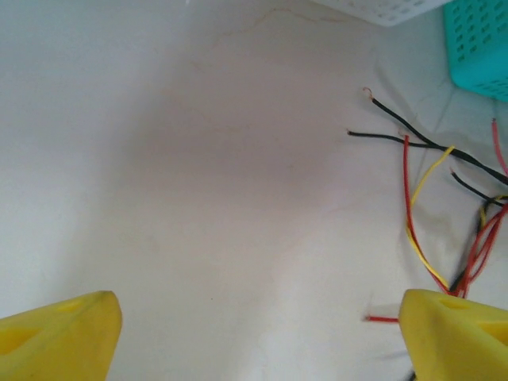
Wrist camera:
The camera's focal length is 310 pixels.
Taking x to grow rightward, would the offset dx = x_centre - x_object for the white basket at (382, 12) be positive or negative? negative
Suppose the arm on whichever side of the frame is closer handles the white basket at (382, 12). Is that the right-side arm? yes
